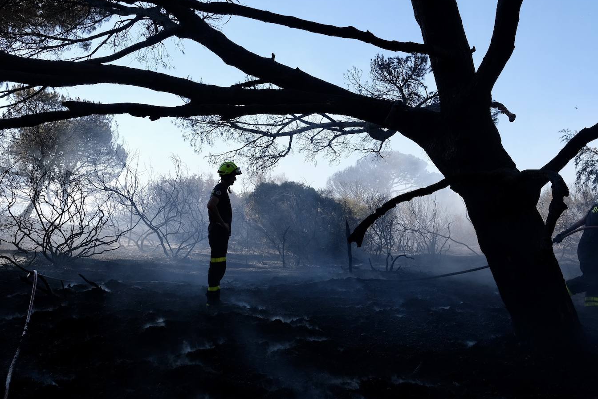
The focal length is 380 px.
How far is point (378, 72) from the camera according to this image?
6.63m

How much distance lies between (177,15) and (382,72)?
4.88m

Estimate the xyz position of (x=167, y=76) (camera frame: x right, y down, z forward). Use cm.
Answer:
(-75, -70, 215)

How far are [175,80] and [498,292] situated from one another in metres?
4.71

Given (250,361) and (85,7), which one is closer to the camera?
(250,361)

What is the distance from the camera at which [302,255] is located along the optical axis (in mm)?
10301

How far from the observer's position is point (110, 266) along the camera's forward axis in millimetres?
6279

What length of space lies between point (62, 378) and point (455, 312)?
303 cm

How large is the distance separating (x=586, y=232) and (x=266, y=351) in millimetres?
4525

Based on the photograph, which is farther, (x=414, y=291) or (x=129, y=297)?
(x=414, y=291)

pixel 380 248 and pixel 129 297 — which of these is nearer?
pixel 129 297

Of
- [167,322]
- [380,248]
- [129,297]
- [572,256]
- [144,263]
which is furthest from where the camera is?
[572,256]

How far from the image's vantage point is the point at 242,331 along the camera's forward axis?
280cm

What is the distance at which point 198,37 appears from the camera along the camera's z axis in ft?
8.11

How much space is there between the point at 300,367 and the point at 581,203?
16414mm

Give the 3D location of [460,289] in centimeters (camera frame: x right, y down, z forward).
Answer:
(212, 117, 498)

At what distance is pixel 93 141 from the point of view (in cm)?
2000

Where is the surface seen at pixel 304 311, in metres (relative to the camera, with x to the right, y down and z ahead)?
(0.05, 1.02, 3.47)

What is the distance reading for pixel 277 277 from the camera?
6.05m

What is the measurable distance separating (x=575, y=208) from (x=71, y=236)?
1787 centimetres

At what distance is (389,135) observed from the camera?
19.4ft

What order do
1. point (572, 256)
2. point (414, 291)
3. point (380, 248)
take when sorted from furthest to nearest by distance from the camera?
1. point (572, 256)
2. point (380, 248)
3. point (414, 291)

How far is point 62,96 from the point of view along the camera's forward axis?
13.7 m
